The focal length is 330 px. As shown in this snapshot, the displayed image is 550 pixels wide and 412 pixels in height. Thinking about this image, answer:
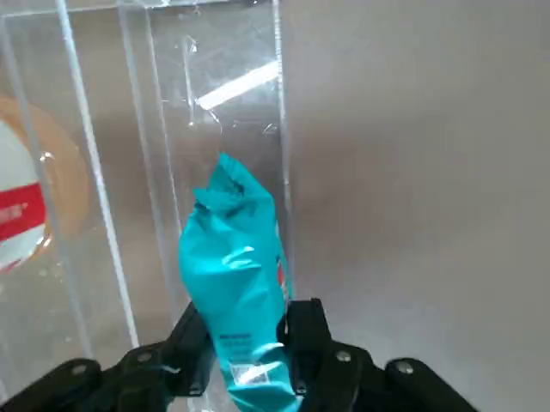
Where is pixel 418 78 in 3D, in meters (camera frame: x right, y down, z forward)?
(0.080, -0.075, 0.188)

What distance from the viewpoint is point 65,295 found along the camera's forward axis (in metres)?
0.236

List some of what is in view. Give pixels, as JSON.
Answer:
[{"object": "potato chips", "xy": [234, 274]}]

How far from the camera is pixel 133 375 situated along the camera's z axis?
0.092m

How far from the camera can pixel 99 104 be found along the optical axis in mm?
198

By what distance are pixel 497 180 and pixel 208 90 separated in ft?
0.598

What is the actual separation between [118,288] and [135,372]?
0.516 ft

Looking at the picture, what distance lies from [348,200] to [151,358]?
5.74 inches

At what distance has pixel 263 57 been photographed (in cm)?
18.9

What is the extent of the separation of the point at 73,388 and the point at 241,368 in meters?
0.054

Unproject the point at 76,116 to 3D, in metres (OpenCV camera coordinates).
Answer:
(-0.123, -0.057, 0.200)

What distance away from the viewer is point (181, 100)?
0.197 metres

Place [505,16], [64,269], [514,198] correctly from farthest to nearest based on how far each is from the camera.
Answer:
[64,269] → [514,198] → [505,16]

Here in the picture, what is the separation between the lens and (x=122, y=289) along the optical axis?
0.233m

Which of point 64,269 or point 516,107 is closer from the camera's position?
point 516,107

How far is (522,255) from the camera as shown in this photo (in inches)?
8.40

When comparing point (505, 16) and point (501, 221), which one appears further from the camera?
point (501, 221)

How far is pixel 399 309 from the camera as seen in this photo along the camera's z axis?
22.8cm
